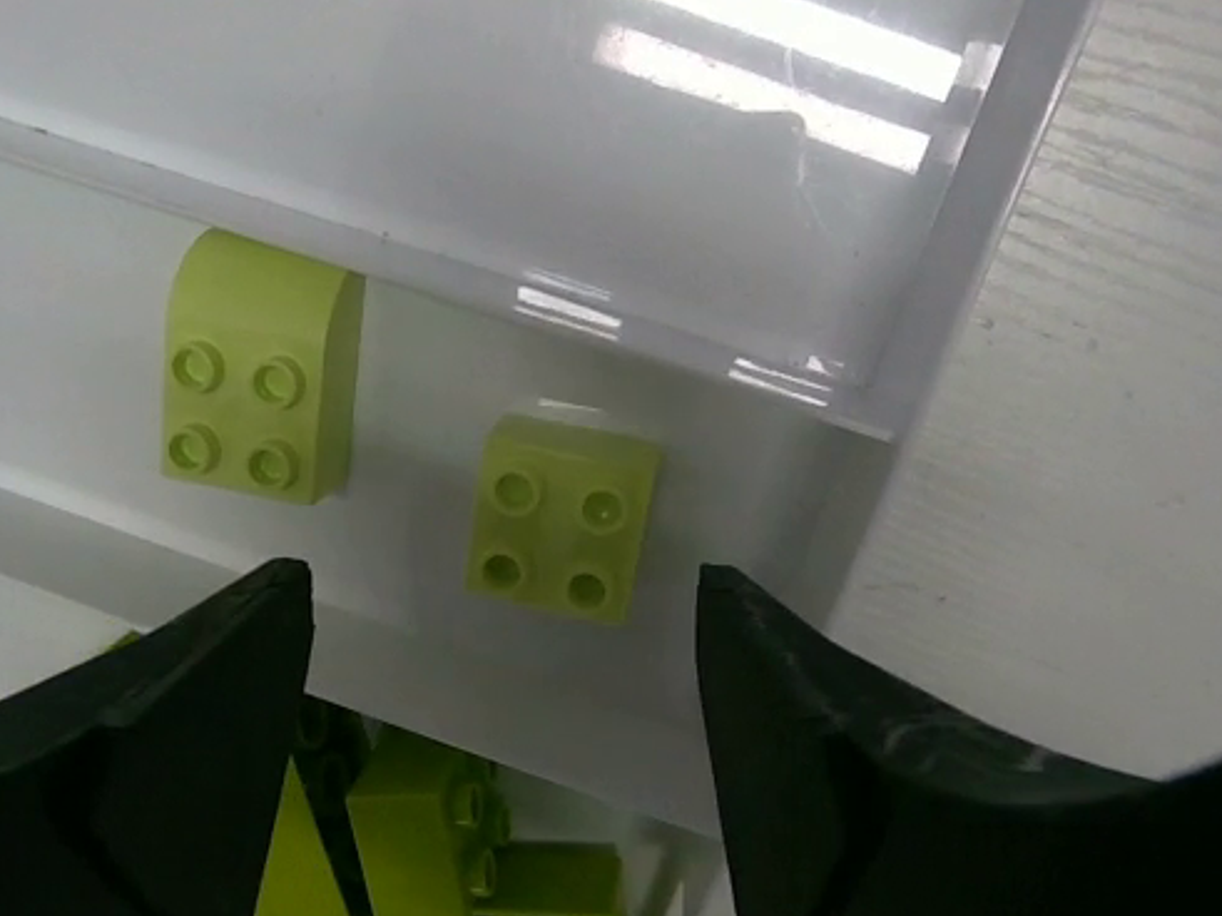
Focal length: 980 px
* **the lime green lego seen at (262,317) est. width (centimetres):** 3
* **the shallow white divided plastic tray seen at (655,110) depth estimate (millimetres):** 175
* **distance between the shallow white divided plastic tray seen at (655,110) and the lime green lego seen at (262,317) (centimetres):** 8
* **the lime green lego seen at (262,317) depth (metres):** 0.18
